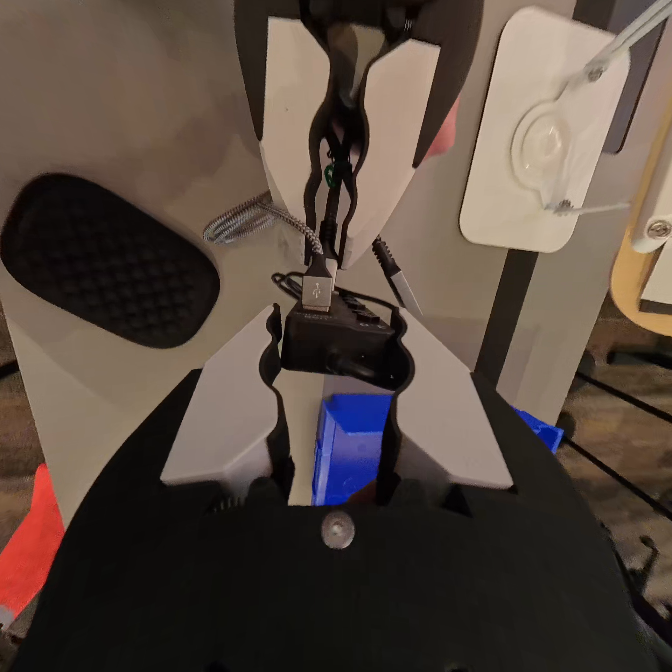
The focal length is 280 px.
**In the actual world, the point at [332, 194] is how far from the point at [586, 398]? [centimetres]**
197.9 centimetres

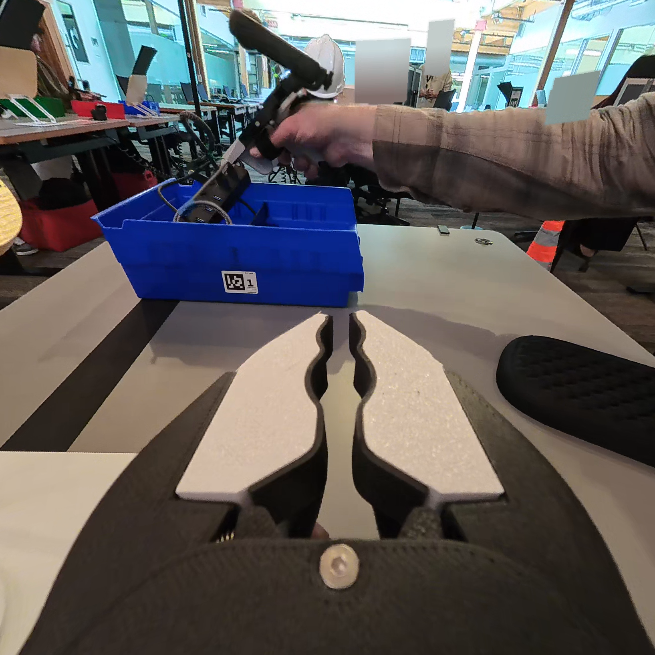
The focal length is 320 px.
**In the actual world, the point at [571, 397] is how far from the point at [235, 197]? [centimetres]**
49.1 centimetres

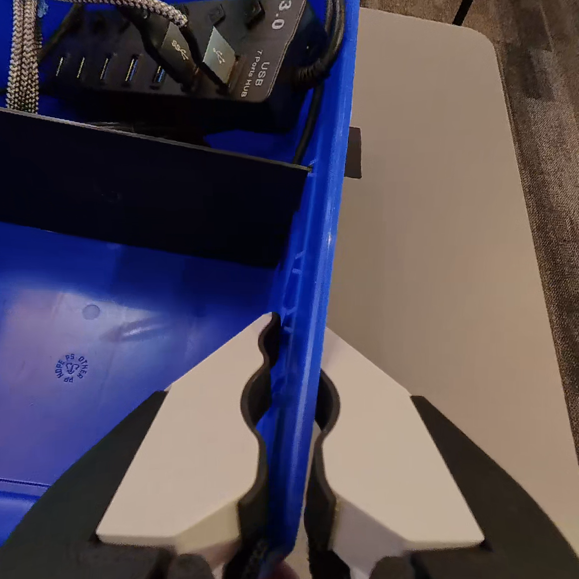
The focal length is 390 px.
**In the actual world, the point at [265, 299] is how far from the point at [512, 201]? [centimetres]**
19.2 centimetres

